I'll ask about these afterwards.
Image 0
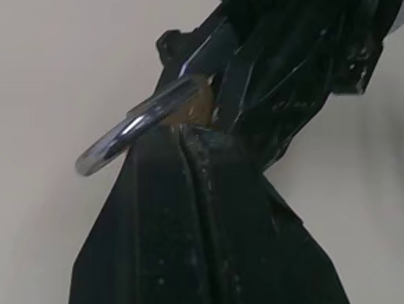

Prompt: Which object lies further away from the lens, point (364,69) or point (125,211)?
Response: point (364,69)

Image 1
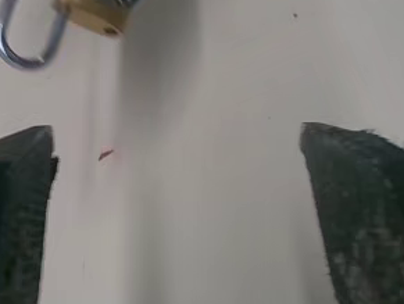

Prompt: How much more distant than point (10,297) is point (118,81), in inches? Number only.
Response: 6.2

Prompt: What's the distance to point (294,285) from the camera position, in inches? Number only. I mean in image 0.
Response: 2.6

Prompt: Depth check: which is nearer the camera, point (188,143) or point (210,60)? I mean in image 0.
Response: point (188,143)

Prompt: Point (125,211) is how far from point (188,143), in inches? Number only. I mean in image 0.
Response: 0.7

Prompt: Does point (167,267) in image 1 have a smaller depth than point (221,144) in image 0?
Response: Nope

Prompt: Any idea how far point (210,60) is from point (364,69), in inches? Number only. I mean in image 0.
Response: 2.2

